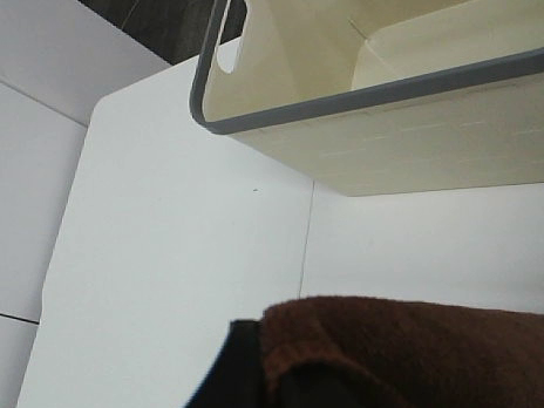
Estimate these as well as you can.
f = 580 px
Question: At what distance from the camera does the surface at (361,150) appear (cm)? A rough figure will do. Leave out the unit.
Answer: 50

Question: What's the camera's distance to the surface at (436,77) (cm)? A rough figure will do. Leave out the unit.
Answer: 36

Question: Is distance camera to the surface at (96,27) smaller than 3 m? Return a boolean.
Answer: True

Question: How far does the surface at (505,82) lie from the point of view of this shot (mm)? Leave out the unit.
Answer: 354

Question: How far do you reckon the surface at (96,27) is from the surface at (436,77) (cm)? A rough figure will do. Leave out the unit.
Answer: 122

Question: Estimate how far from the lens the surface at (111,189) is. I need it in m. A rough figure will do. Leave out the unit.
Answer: 1.02

